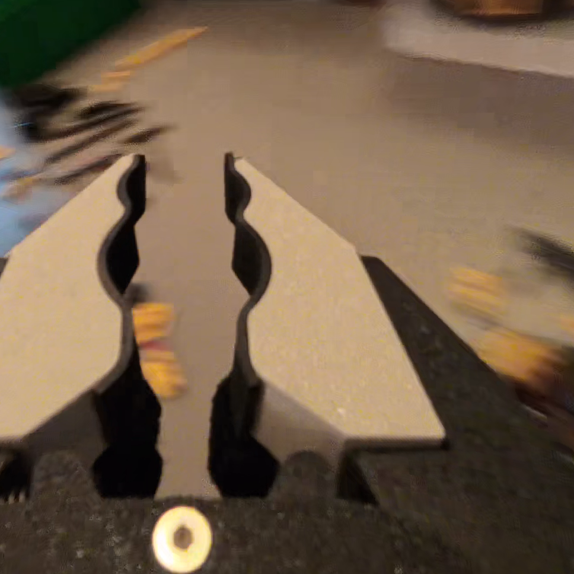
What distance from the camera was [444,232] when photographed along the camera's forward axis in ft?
0.98

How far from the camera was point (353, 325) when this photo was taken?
0.280ft

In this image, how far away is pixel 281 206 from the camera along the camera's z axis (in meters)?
0.11

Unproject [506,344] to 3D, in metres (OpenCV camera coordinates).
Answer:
(0.089, 0.021, 0.236)

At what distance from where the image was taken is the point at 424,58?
39.8cm

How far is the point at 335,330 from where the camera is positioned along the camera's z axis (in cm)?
8.4

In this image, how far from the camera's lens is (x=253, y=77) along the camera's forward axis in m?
0.45

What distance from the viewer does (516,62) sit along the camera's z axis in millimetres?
360

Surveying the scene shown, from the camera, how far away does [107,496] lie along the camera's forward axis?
0.801 feet

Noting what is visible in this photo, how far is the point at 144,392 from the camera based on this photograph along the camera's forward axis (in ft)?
0.91
